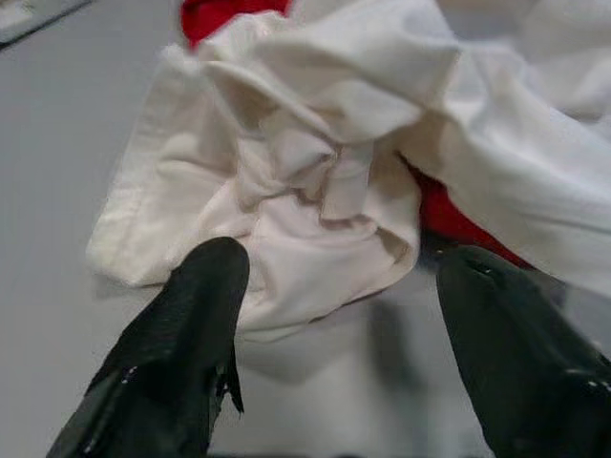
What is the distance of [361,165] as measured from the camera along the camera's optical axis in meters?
0.121

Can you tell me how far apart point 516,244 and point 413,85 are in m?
0.056

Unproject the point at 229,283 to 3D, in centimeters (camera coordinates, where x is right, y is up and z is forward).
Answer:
(-1.6, -1.2, 8.2)

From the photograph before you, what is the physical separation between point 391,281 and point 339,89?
0.252 ft

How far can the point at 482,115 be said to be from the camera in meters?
0.100

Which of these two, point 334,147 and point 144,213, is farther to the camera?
point 144,213

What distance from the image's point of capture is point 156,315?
66 mm

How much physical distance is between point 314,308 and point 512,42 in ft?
0.399

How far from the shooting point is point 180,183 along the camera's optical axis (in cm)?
15.2

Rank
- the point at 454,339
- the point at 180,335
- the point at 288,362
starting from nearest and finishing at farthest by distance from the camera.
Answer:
the point at 180,335
the point at 454,339
the point at 288,362

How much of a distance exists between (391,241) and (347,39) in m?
0.079

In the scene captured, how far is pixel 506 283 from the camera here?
74 millimetres

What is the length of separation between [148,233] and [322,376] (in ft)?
0.289

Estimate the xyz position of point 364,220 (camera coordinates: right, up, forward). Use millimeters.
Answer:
(21, 3, 142)

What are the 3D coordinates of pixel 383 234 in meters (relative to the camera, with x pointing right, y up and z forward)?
(0.029, -0.002, 0.147)

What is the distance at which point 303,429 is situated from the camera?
0.122 metres

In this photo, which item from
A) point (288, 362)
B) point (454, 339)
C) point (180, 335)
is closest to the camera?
point (180, 335)

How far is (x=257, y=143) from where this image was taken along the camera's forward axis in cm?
12.9

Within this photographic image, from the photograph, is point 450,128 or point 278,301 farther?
point 278,301

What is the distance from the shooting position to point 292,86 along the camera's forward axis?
0.351 ft

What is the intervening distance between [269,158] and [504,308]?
8.5cm

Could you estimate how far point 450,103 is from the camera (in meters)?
0.097
